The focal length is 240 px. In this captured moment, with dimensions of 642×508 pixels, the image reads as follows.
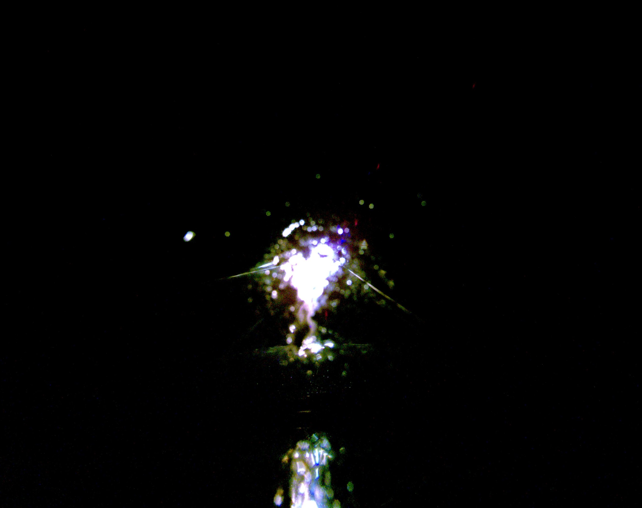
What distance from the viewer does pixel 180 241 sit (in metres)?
77.5

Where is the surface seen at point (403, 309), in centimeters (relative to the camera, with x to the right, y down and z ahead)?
(214, 154, 656)

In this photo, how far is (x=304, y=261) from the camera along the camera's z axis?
34.0m

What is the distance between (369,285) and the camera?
11725 millimetres

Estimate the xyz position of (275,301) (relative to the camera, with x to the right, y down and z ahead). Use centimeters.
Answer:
(-160, 155, 770)

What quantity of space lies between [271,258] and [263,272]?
1191cm

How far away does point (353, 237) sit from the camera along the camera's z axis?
24.6 meters

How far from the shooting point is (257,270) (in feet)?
83.6

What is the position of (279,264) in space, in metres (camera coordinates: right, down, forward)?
(-7.23, 1.85, 37.43)

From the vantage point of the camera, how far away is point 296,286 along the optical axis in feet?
39.7

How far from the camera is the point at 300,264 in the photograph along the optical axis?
34275mm

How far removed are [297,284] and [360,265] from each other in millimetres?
17049

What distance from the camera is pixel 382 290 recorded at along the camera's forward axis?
959 centimetres

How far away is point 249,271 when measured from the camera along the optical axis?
22.7 m
